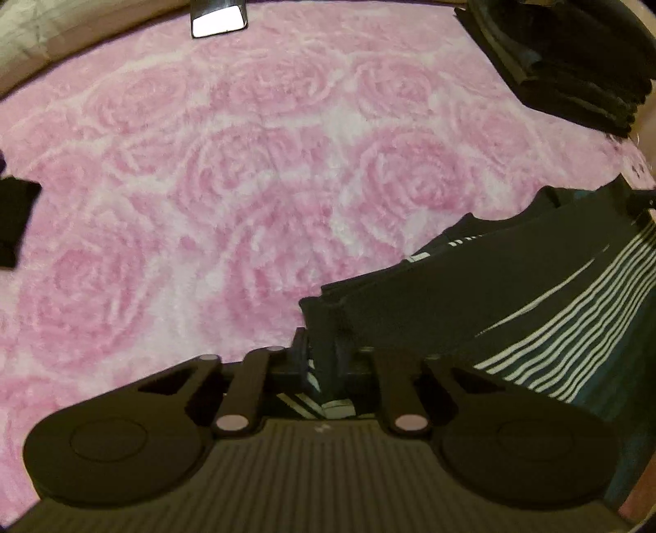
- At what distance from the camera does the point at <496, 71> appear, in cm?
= 33.0
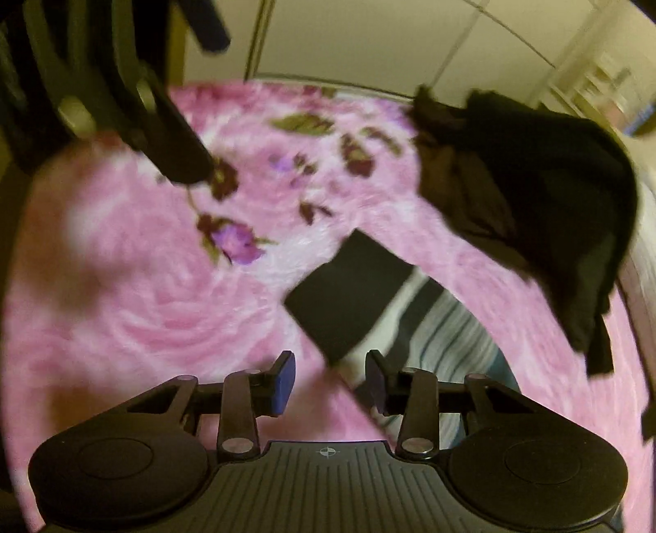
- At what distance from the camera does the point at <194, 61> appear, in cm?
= 79.2
